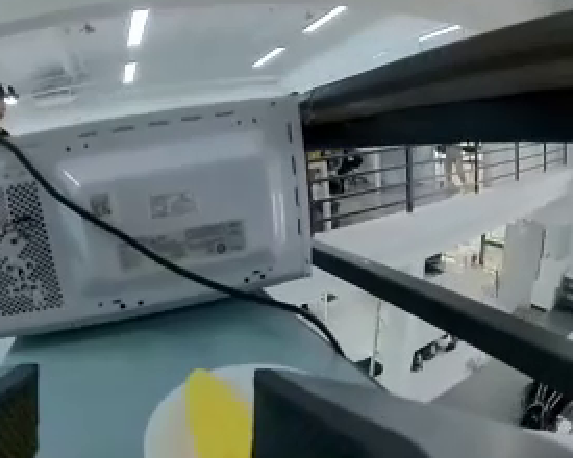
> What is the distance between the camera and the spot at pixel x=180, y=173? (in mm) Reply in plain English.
The camera is separated from the spot at pixel x=180, y=173 by 303 mm.
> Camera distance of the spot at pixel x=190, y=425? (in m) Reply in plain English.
The z-distance from the camera to the spot at pixel x=190, y=425 is 0.202 m.
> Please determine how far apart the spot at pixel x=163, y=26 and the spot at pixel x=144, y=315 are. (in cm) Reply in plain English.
Measured point to point, the spot at pixel x=163, y=26 and the spot at pixel x=144, y=315 are 450.7 cm apart.
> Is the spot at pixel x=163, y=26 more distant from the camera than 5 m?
No
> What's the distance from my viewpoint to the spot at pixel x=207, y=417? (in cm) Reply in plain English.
The camera is separated from the spot at pixel x=207, y=417 by 20.4 cm.
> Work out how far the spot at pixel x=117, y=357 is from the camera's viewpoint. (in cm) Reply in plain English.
The spot at pixel x=117, y=357 sits 28.6 cm from the camera.
